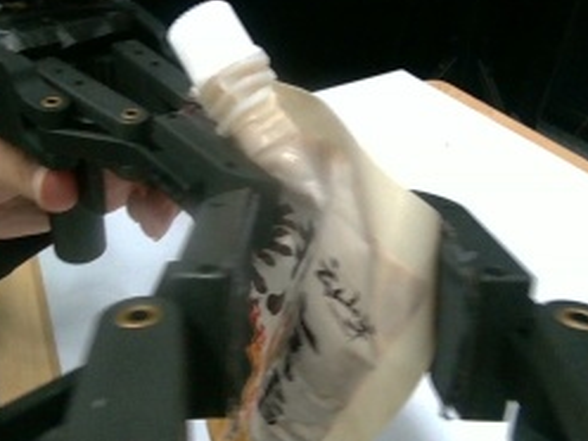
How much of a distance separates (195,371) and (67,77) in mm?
112

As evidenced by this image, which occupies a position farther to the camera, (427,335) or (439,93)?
(439,93)

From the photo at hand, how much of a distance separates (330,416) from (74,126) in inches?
4.10

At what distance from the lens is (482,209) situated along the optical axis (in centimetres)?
46.9

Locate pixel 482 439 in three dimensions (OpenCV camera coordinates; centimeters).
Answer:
(10.9, 12.7, 30.4)

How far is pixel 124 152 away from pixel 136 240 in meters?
0.322

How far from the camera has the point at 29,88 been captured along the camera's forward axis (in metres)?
0.143

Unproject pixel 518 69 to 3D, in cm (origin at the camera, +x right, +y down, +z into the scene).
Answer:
(65.2, -44.0, 151.3)

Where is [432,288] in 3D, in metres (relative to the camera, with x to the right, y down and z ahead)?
(0.022, 0.011, 0.082)

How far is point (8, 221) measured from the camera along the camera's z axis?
0.223 metres

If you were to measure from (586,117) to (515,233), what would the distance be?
1.248 meters

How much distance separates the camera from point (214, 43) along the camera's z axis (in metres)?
0.119

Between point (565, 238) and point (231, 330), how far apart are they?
1.419ft

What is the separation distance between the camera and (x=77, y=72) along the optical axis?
153 mm

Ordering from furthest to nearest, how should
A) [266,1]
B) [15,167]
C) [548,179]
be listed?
[266,1]
[548,179]
[15,167]

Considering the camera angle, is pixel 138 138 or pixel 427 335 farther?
pixel 138 138

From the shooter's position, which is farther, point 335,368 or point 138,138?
point 138,138

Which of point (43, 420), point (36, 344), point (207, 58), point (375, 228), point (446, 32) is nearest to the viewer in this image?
point (43, 420)

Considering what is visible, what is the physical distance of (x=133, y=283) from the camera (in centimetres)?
40.6

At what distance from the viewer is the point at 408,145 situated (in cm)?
55.3

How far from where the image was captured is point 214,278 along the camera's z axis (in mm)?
72

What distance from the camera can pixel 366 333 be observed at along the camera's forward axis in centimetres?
10.0

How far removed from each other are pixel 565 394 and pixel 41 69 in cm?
15.3
